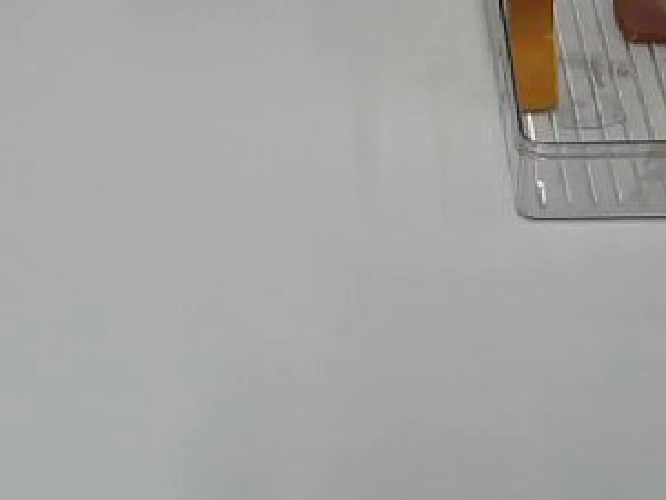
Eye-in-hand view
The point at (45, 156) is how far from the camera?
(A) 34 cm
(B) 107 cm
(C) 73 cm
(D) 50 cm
(D) 50 cm

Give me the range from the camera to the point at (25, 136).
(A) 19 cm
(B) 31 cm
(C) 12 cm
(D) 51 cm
(D) 51 cm

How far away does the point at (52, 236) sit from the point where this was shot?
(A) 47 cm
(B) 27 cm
(A) 47 cm

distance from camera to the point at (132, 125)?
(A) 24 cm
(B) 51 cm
(B) 51 cm

